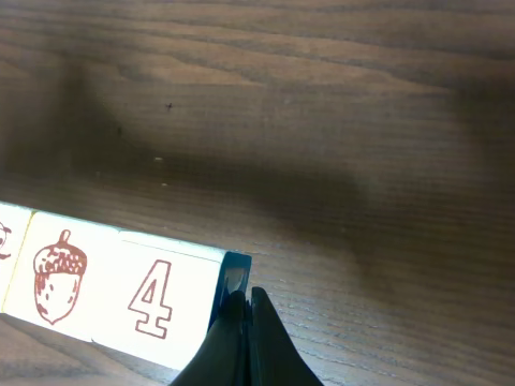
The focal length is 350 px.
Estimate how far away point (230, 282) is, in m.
0.092
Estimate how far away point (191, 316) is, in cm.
8.6
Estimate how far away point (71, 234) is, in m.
0.103
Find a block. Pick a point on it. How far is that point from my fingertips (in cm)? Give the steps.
Where the fingertips would meet: pixel (237, 319), depth ≈ 9.5 cm
Block: pixel (68, 247), depth ≈ 10.1 cm
Ahead = object depth - fingertip depth = 10.1 - 9.5 = 0.6 cm
Right of the fingertips ≈ -5.0 cm
Down from the fingertips ≈ -1.9 cm
Total distance = √(ahead² + right² + down²) = √(0.6² + (-5.0)² + (-1.9)²) = 5.4 cm
